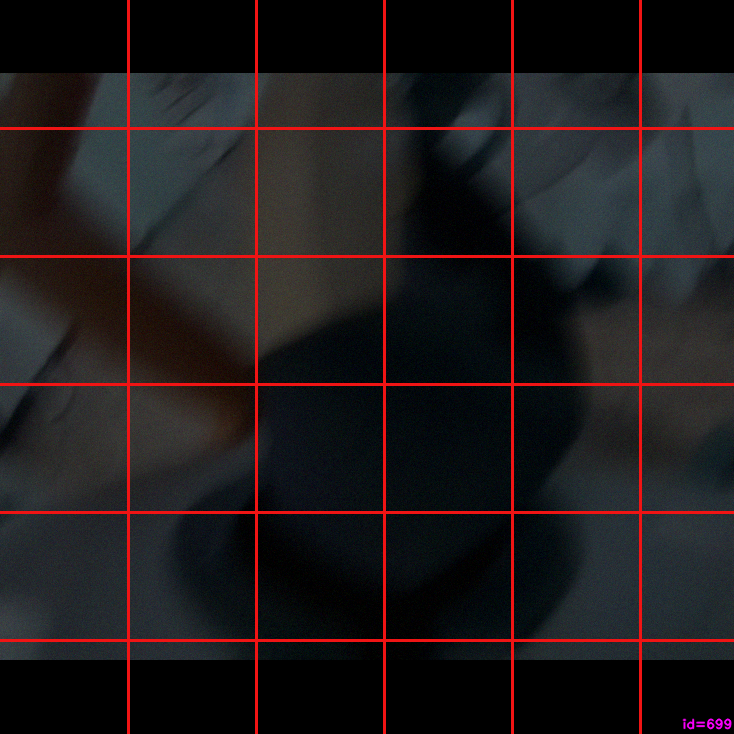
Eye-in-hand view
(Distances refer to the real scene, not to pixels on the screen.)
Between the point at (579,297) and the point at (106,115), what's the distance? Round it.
3.2 m
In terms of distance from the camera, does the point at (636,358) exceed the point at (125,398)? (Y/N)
N.
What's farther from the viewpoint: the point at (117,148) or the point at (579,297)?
That would be the point at (117,148).
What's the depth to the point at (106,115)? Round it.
It's roughly 1.6 m from the lens.
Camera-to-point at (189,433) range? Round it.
It's about 1.5 m away.
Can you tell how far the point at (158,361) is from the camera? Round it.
Roughly 0.1 m from the viewpoint.
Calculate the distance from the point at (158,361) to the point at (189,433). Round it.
About 1.6 m apart.
